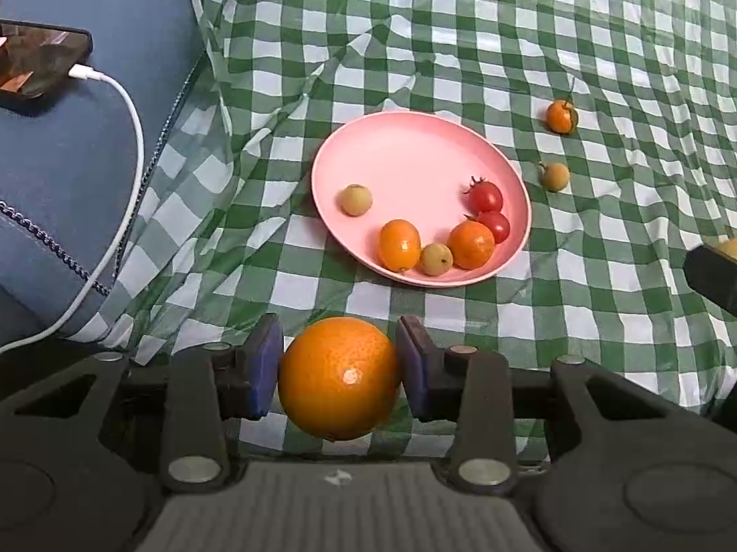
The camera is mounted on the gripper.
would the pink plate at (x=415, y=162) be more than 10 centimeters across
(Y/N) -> Y
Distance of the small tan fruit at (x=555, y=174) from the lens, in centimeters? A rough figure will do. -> around 46 centimeters
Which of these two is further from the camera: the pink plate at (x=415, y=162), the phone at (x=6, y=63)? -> the pink plate
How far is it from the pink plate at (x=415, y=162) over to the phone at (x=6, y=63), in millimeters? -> around 360 millimeters
